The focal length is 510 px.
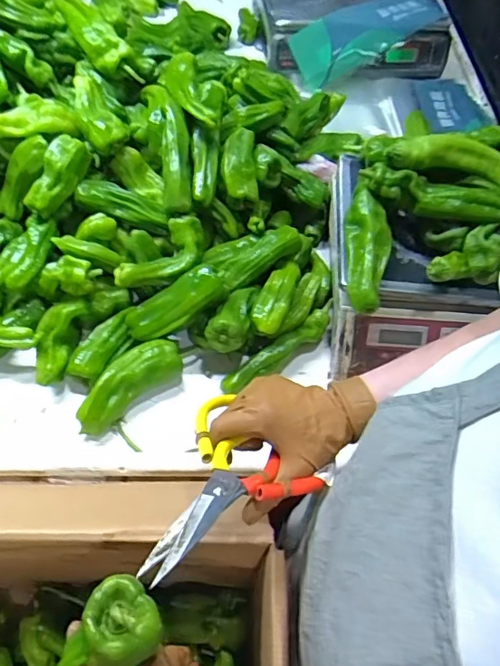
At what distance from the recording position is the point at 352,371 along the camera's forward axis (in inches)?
24.63

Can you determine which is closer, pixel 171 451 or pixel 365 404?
pixel 365 404

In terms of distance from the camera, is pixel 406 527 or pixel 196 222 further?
pixel 196 222

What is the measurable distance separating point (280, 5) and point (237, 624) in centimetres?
95.5

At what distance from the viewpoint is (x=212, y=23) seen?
0.997 meters

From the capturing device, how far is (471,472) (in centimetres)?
26.7

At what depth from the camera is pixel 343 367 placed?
2.044ft

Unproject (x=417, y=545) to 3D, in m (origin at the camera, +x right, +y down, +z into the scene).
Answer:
(0.088, 0.112, 0.269)

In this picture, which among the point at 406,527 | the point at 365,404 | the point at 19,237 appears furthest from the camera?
the point at 19,237

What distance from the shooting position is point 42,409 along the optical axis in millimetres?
600

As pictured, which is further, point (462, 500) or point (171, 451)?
point (171, 451)

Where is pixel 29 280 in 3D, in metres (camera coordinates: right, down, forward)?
(-0.262, -0.062, 0.604)

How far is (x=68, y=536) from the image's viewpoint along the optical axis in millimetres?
410

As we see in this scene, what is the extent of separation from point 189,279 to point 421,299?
275mm

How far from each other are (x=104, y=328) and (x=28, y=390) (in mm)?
115

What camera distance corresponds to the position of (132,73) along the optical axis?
68.5cm

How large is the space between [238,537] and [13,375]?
0.364 metres

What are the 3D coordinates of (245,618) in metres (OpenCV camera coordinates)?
(-0.005, 0.336, 0.599)

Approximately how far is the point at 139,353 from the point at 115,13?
495mm

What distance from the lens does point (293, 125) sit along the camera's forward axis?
766 mm

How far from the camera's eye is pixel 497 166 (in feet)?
1.900

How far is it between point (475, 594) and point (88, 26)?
2.475ft

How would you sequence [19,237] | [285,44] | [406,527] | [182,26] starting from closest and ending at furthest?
1. [406,527]
2. [19,237]
3. [285,44]
4. [182,26]
